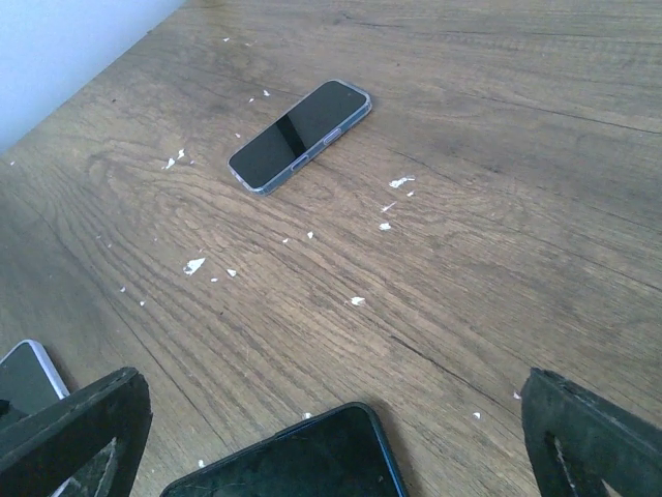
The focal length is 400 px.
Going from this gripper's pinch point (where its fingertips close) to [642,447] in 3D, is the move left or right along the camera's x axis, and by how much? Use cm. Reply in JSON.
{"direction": "right", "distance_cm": 4.7}

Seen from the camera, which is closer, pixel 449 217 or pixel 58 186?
pixel 449 217

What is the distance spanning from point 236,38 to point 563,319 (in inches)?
22.18

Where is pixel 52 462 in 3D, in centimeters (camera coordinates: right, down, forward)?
(-4.4, 3.4, 6.4)

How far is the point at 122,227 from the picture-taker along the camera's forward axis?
43.0 cm

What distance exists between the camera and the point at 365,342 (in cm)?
27.6

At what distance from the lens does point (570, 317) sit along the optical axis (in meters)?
0.243

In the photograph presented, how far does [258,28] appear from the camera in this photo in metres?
0.583

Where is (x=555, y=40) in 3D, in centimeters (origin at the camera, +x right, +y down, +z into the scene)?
(21.3, -19.5, 37.5)

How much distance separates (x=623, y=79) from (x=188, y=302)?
0.406 metres

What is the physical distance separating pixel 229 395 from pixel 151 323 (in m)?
0.108

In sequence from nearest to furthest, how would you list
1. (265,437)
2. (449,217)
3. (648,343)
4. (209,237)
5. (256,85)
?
(648,343), (265,437), (449,217), (209,237), (256,85)

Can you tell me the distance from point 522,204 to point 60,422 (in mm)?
300

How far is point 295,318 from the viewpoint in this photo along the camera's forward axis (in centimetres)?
30.3

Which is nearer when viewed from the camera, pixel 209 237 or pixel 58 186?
pixel 209 237

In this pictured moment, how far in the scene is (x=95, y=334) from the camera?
0.359 meters

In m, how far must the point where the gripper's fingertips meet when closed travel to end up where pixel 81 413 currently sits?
0.052

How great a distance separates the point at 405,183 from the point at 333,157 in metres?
0.082

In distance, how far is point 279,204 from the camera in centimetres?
37.3

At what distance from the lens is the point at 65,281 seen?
0.412m

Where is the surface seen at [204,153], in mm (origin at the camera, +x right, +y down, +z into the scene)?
(-141, -107, 455)

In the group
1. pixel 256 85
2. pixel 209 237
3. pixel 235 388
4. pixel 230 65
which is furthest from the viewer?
pixel 230 65

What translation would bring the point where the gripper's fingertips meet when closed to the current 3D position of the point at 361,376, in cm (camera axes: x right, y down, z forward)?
(2.0, 4.9, 16.9)

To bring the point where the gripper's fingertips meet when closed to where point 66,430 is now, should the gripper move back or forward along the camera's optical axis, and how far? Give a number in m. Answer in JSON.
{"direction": "back", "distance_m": 0.028}

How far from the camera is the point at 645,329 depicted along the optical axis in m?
0.226

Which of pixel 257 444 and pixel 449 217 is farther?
pixel 449 217

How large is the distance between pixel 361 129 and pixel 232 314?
21.2 cm
